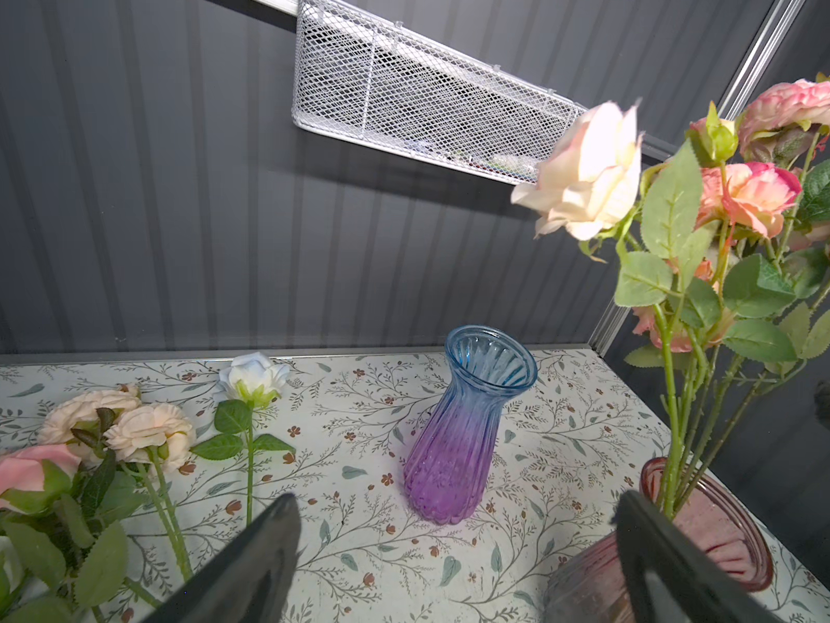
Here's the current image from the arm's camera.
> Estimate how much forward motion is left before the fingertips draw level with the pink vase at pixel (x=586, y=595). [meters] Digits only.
0.123
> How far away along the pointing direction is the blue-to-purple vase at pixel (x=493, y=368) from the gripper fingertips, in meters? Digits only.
0.274
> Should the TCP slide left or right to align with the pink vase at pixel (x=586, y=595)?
right
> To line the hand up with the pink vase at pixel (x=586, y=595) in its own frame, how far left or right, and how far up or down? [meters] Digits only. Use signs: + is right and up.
[0.127, -0.292]
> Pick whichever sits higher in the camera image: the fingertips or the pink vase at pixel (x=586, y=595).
the fingertips
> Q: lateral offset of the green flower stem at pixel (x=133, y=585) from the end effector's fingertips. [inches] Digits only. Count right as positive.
-10.8
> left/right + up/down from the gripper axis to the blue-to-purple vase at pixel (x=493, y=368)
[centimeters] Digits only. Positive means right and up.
[4.6, -15.1]
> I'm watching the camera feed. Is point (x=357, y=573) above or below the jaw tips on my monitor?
below
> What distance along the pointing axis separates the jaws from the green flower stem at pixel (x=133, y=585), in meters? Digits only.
0.110
